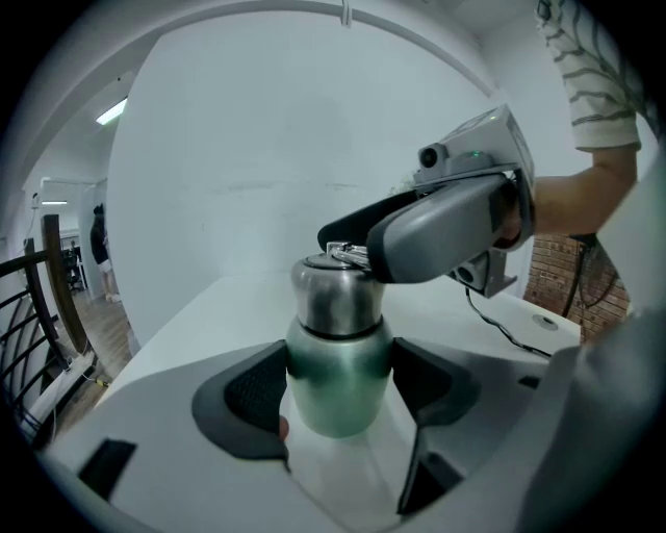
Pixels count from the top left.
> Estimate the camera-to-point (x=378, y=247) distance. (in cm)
5.0 cm
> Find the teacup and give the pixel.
no teacup visible
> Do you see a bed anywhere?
no
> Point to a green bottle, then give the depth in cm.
(x=338, y=378), 8.2 cm
